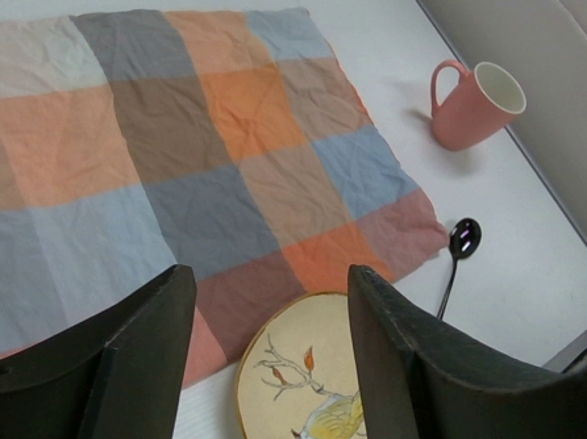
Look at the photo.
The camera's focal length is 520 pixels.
Calculate the distance from the spot at pixel x=458, y=139 to the spot at pixel x=332, y=7. (in millimeters) Digits only.
=> 263
So how far away from us is the spot at pixel x=415, y=13 in this picture, in millimeters? Digits only.
=> 837
Tell me the distance between the spot at pixel x=203, y=189 and the spot at pixel x=306, y=270. (in millimeters) Digits only.
=> 124
How far away from the viewer does the spot at pixel x=332, y=7 sit, in millimeters? Digits only.
=> 737
Find the depth of the spot at pixel x=458, y=139. (in millimeters) Digits only.
=> 684
